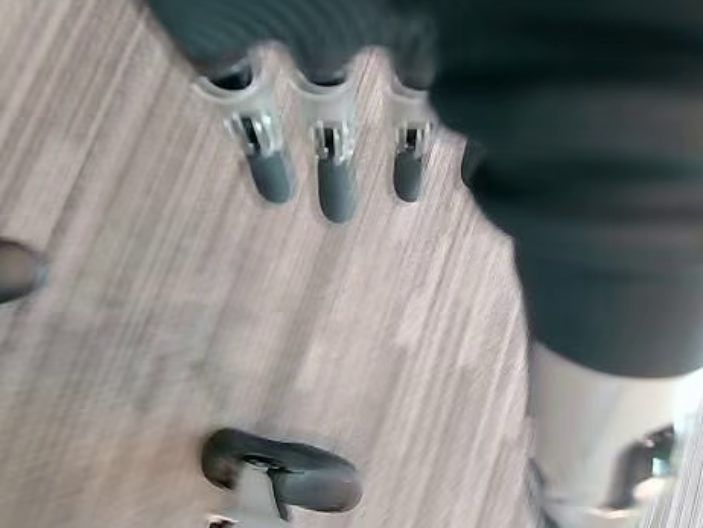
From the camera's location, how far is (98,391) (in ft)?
1.71

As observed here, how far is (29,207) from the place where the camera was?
512 mm

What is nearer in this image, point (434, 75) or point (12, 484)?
point (434, 75)

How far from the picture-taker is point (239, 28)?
8.0 centimetres

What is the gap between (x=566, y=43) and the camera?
0.241 feet

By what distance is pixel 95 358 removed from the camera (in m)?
0.52

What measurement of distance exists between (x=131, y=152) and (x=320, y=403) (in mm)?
360

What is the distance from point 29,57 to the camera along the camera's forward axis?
51.9 centimetres

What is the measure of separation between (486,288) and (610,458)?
49.9 cm

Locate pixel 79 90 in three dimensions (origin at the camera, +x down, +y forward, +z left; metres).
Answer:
(-0.179, 0.531, 0.281)

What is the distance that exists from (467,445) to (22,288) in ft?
1.88

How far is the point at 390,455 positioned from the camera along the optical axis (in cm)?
60.8

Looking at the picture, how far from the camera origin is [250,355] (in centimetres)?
56.7

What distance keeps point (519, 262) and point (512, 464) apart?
0.68 metres

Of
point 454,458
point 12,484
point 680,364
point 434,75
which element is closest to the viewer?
point 434,75

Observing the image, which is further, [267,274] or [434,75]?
[267,274]

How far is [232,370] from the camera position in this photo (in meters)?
0.56

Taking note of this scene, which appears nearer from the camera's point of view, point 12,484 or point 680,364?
point 680,364

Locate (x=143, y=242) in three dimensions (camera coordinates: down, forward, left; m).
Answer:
(-0.022, 0.542, 0.229)

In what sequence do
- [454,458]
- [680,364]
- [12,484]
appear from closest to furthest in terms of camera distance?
[680,364]
[12,484]
[454,458]

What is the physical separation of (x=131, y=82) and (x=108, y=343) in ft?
0.93

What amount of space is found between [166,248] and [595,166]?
530 millimetres

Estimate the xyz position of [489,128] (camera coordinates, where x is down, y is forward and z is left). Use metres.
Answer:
(-0.022, 0.073, -0.022)
